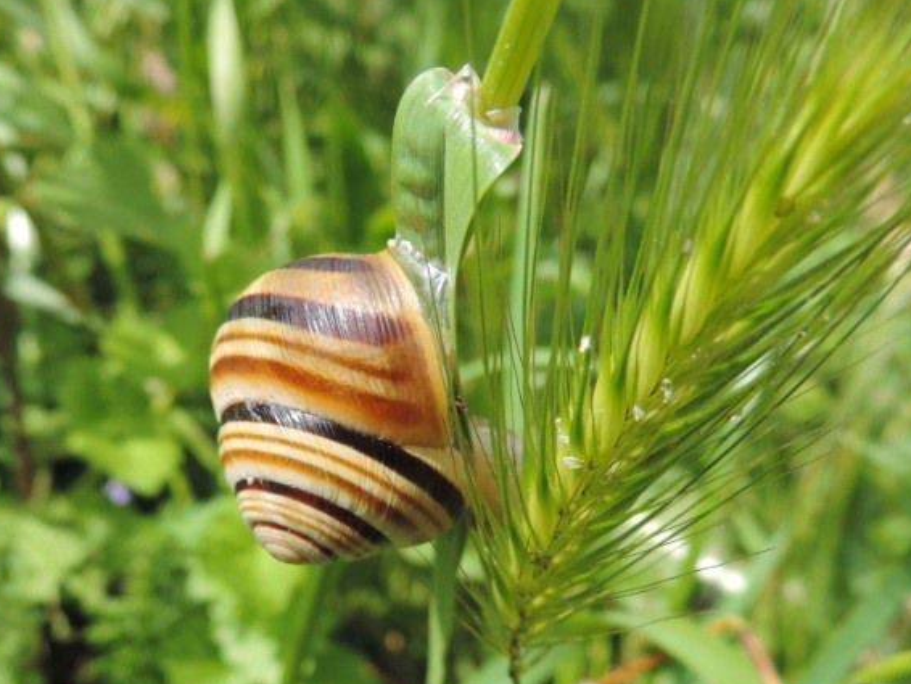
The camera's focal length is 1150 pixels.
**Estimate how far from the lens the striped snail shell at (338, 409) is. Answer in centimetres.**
Close to 7.3 cm.

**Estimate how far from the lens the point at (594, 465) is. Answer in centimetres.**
Close to 6.4 cm.

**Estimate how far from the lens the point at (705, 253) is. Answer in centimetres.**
Close to 6.1 cm.

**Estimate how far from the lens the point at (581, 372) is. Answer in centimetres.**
Close to 6.4 cm.

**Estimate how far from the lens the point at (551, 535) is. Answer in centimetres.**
Close to 6.7 cm.

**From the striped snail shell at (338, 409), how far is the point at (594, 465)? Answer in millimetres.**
Just about 17 mm.

